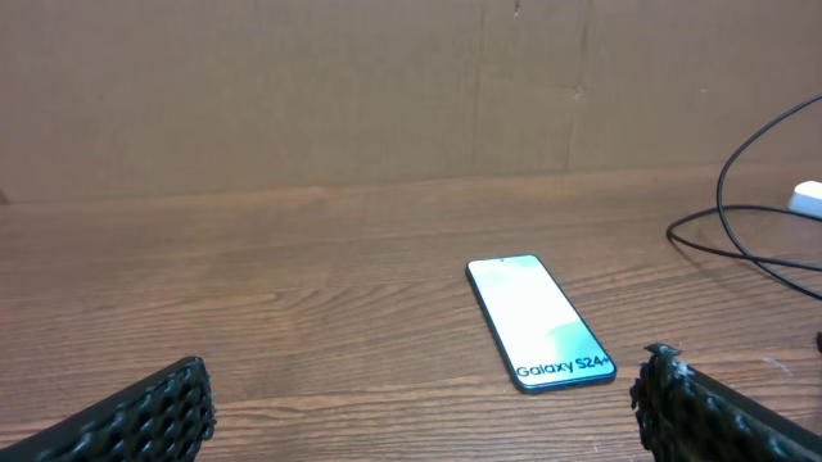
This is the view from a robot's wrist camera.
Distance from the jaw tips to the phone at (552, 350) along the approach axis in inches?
6.8 inches.
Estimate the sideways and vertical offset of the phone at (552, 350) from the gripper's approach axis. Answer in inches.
Right: 4.2 inches; down: 5.8 inches.
